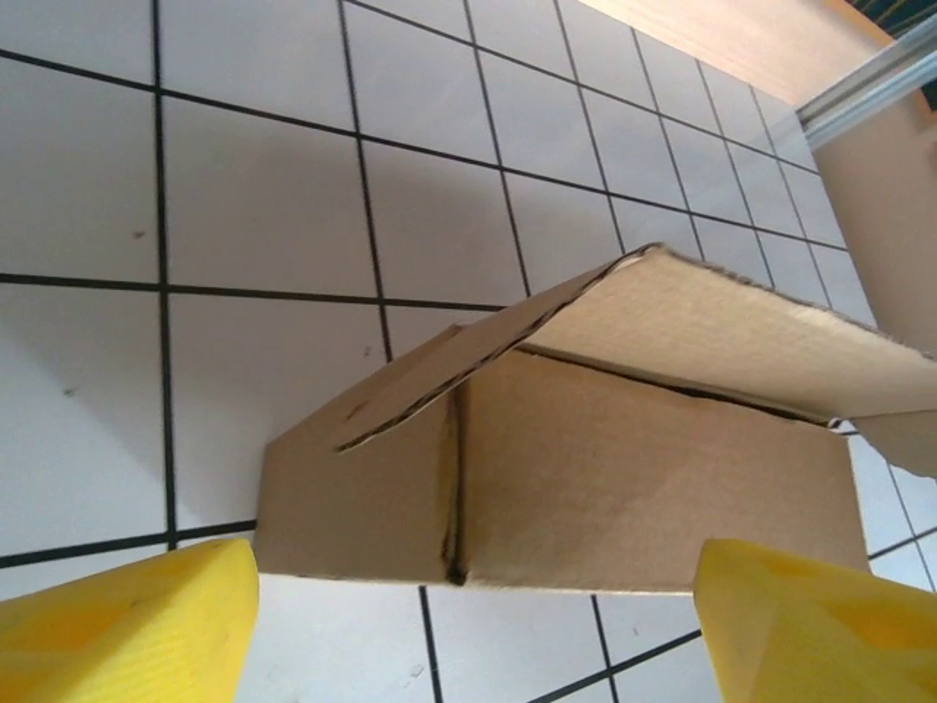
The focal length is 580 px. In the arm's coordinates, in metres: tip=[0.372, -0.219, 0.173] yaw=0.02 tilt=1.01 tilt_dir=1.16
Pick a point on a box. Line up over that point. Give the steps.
Box: at (636, 413)
Where the gripper would land: (420, 571)
Gap right in the picture ~ 0.052 m
Gap up in the picture ~ 0.037 m
Picture right, in the arm's axes = (cos(yaw), sin(yaw)) = (cos(0.02), sin(0.02)) = (1.000, 0.020)
Picture up, in the arm's axes = (-sin(yaw), cos(yaw)) = (-0.020, 1.000)
Move = gap right * picture right + gap up * picture up = 0.052 * (1.000, 0.020) + 0.037 * (-0.020, 1.000) = (0.051, 0.038) m
Target = tip + move = (0.372, -0.219) + (0.051, 0.038) = (0.423, -0.181) m
Distance to move = sqrt(0.051**2 + 0.038**2) = 0.064 m
Lined up before the move (within 0.02 m)? 0.064 >= 0.02, so no
